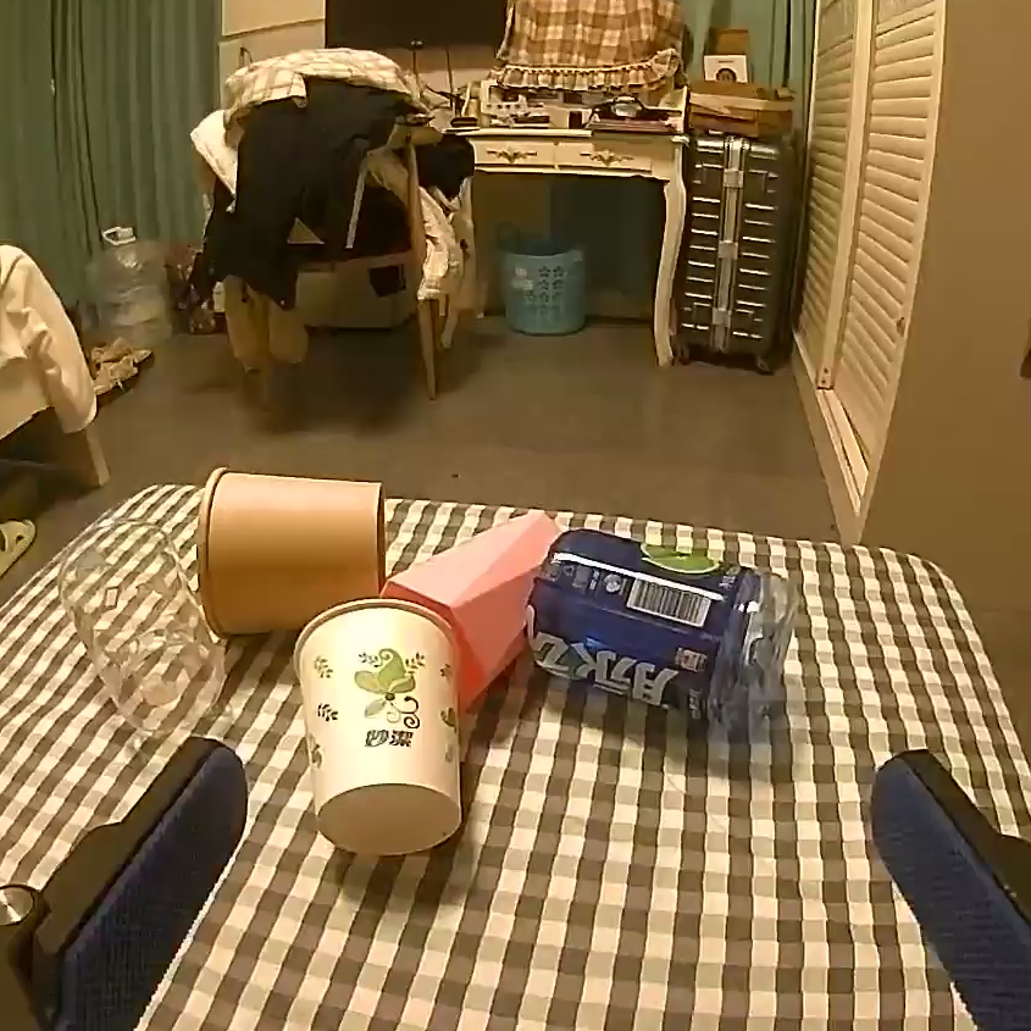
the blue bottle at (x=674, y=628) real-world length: 110 millimetres
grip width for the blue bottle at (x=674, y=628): 66 millimetres
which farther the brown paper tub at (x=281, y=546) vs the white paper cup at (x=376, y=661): The brown paper tub
